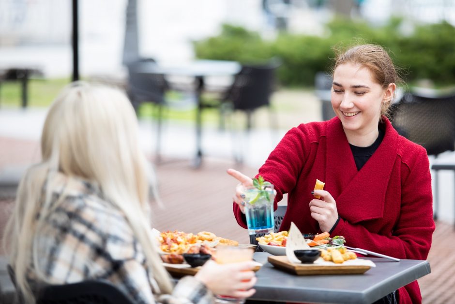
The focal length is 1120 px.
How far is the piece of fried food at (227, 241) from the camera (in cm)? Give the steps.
Endpoints: (218, 241), (238, 242)
Actual size ≈ 6.8 cm
Size in the image = √((238 - 218)² + (242 - 241)²) = 20 px
Distance = focal length × actual size / size in the image = 1120 × 6.8 / 20 = 380.8 cm
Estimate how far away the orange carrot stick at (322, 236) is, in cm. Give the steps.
Endpoints: (313, 238), (329, 235)
Actual size ≈ 5.5 cm
Size in the image = √((329 - 313)² + (238 - 235)²) = 16 px
Distance = focal length × actual size / size in the image = 1120 × 5.5 / 16 = 385.0 cm
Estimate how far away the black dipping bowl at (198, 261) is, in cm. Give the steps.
Endpoints: (183, 256), (211, 256)
Actual size ≈ 8.4 cm
Size in the image = 211 - 183 = 28 px
Distance = focal length × actual size / size in the image = 1120 × 8.4 / 28 = 336.0 cm
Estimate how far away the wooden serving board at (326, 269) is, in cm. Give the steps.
Endpoints: (267, 260), (366, 271)
Actual size ≈ 29.7 cm
Size in the image = √((366 - 267)² + (271 - 260)²) = 100 px
Distance = focal length × actual size / size in the image = 1120 × 29.7 / 100 = 332.6 cm
